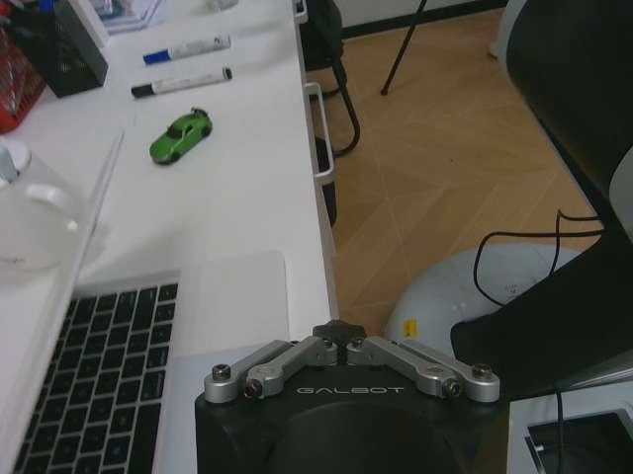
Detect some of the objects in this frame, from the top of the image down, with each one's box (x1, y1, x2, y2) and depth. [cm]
black chair: [301, 0, 360, 157]; 107.3 cm
black mesh pen holder: [10, 0, 108, 98]; 53.6 cm
red basket: [0, 29, 45, 133]; 57.1 cm
whiteboard marker: [143, 36, 231, 65]; 58.8 cm
whiteboard marker: [132, 67, 232, 99]; 54.0 cm
green toy car: [150, 108, 213, 165]; 45.0 cm
white mug: [0, 137, 85, 271]; 34.6 cm
laptop: [14, 252, 289, 474]; 29.3 cm

